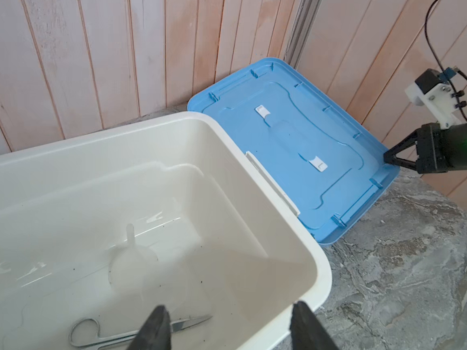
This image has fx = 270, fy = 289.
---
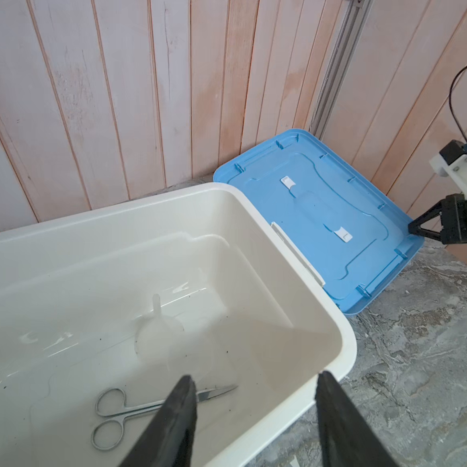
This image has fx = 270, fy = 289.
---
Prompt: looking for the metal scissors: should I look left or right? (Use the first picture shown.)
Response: left

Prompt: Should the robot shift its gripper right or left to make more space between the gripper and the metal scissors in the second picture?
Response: right

